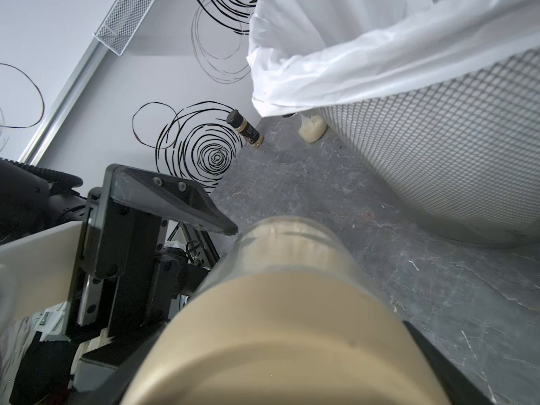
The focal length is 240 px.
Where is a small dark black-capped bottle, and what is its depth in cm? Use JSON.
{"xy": [236, 120], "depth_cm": 61.1}
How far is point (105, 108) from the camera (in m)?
0.586
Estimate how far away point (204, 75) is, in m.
0.670
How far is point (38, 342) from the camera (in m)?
1.217
